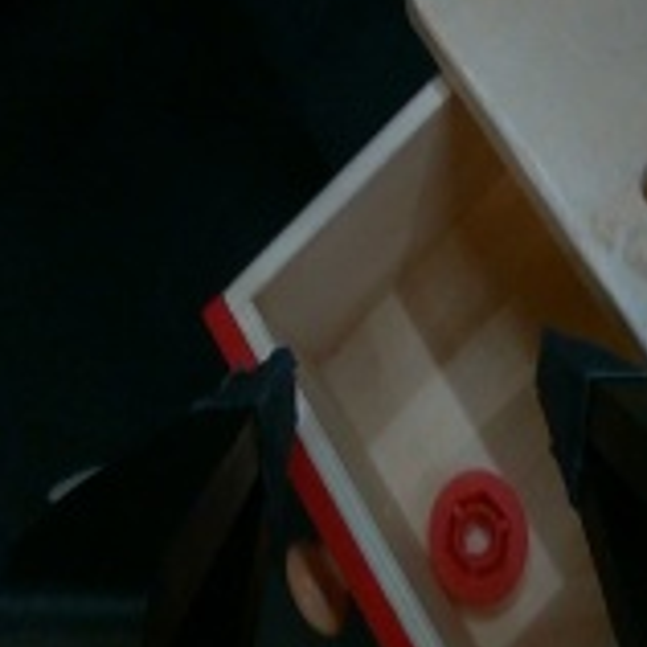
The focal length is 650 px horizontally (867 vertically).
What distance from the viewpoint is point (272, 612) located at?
25.1cm

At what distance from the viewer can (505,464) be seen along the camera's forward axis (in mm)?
236

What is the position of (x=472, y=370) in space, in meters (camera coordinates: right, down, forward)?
(0.058, 0.014, 0.244)

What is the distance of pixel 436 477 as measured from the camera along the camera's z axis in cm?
23.9

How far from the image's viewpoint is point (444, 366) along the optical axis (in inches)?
9.69

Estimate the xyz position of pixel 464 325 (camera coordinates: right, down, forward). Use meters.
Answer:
(0.055, 0.001, 0.248)

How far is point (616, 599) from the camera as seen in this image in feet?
0.35

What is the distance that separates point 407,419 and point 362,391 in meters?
0.02

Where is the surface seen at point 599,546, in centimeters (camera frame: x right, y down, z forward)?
(5.0, 3.1, 11.4)

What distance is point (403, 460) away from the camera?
9.53 inches

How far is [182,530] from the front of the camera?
0.08m

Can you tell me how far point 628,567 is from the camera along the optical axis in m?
0.11

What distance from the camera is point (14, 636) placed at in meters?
0.07
